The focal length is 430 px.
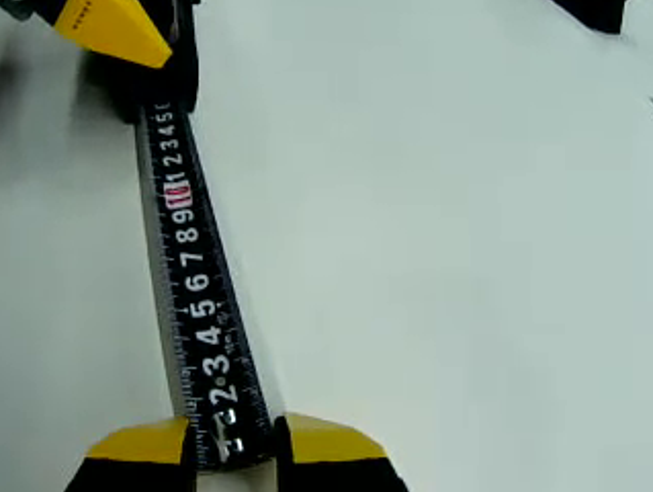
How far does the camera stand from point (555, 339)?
163 mm

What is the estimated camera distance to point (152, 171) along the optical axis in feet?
0.529

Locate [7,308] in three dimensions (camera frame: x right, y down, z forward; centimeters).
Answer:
(-11.8, 2.6, 13.0)

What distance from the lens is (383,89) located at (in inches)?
9.20

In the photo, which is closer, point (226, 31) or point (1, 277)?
point (1, 277)

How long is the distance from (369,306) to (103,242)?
0.105 m

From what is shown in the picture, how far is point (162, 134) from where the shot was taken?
17.3 cm

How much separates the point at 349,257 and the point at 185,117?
9.5cm

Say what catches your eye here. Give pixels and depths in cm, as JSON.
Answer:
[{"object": "low numerals", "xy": [228, 445], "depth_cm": 11.1}]

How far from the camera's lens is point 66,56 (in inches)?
8.63

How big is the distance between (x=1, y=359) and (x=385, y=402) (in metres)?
0.136

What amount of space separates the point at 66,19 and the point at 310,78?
13.5cm

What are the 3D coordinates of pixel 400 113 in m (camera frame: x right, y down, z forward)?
(0.042, -0.069, 0.224)

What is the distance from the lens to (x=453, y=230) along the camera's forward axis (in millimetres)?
185

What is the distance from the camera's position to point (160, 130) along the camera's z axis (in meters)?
0.173

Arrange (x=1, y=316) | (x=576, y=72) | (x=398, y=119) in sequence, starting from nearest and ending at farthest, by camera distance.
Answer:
(x=1, y=316)
(x=398, y=119)
(x=576, y=72)

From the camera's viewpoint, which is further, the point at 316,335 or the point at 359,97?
the point at 359,97

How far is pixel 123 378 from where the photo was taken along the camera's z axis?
12.8 centimetres
